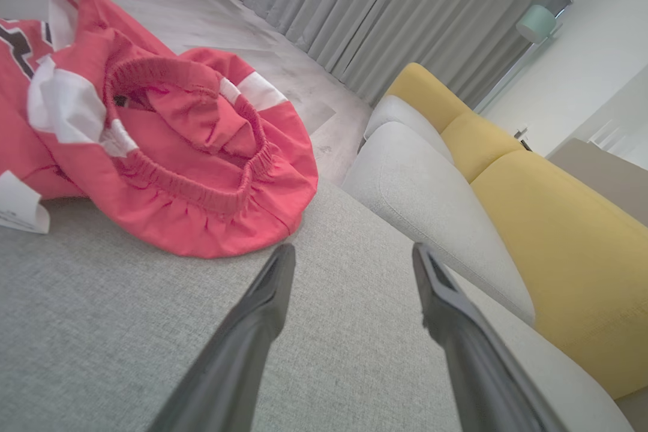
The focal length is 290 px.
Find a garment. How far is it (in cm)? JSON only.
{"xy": [166, 135], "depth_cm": 18.6}
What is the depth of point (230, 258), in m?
0.21
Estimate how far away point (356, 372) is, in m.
0.21
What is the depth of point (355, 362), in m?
0.21
